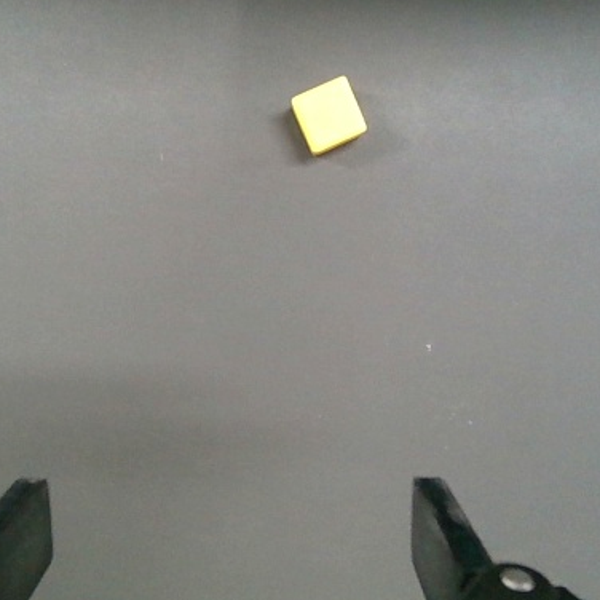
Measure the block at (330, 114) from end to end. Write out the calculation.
Real size ≈ 5.0 cm
Edges: (300, 128), (356, 104)
Apparent size = √((356 - 300)² + (128 - 104)²) = 61 px
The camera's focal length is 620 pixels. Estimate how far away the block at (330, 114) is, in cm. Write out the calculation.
Depth = focal length × real size / apparent size = 620 × 5.0 / 61 = 50.8 cm
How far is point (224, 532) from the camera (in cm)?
63.3
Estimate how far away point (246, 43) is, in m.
0.566
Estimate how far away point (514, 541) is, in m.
0.614
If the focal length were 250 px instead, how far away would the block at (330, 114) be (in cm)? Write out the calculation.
Depth = focal length × real size / apparent size = 250 × 5.0 / 61 = 20.5 cm
